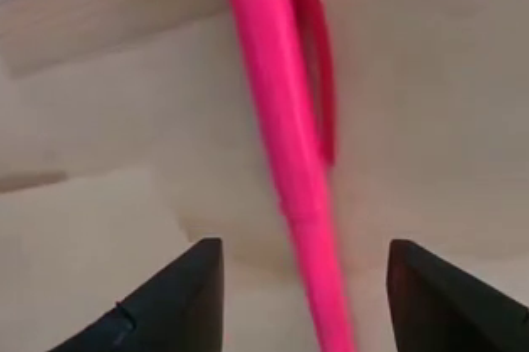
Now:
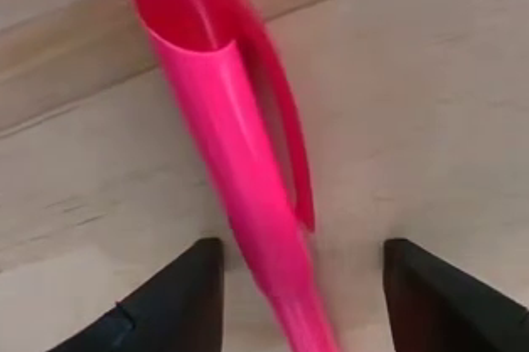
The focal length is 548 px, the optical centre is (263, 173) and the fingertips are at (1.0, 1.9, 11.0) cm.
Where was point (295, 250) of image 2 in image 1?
[316, 193]
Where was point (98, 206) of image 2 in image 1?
[159, 129]
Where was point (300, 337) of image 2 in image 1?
[312, 283]
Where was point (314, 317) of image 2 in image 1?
[326, 263]
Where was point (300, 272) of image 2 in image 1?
[319, 215]
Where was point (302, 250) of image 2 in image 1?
[322, 193]
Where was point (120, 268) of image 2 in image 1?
[170, 187]
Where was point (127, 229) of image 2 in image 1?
[180, 153]
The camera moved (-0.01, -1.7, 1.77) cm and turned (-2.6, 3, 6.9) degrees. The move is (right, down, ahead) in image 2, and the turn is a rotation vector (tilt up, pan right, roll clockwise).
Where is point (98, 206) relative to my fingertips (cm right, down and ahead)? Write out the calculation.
In image 1: (159, 129)
Lens distortion: small
Corrected for the turn = (159, 129) rotated by (2.6, -3, -6.9) degrees = (122, 118)
Shift in y = 118 - 206 = -88 px
Pixels from centre = 118 - 173 = -55 px
Depth = (focal length * move down - pixels from centre * move ahead) / shift = (548 * (-1.7) - (-55) * 1.77) / (-88) = (-931.6 - (-97.35)) / (-88) = -834.25 / (-88) = 9.5 cm
Right of the camera = (x - centre x) * depth / focal length = (98 - 263) * 9.5 / 548 = -2.9 cm
Down from the camera = (y - centre y) * depth / focal length = (206 - 173) * 9.5 / 548 = 0.6 cm
Offset = (right, down, depth) - fingertips = (-2.9, 0.6, 9.5) - (1.0, 1.9, 11.0) = (-3.9, -1.3, -1.5) cm
Would the fingertips close on that exact spot? maybe
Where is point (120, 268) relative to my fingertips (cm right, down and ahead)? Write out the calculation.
In image 1: (170, 187)
Lens distortion: small
Corrected for the turn = (170, 187) rotated by (2.6, -3, -6.9) degrees = (141, 175)
Shift in y = 175 - 268 = -93 px
Pixels from centre = 175 - 173 = 2 px
Depth = (focal length * move down - pixels from centre * move ahead) / shift = (548 * (-1.7) - 2 * 1.77) / (-93) = (-931.6 - 3.54) / (-93) = -935.14 / (-93) = 10.1 cm
Right of the camera = (x - centre x) * depth / focal length = (120 - 263) * 10.1 / 548 = -2.6 cm
Down from the camera = (y - centre y) * depth / focal length = (268 - 173) * 10.1 / 548 = 1.8 cm
Offset = (right, down, depth) - fingertips = (-2.6, 1.8, 10.1) - (1.0, 1.9, 11.0) = (-3.6, -0.1, -0.9) cm
Would the fingertips close on that exact spot? maybe
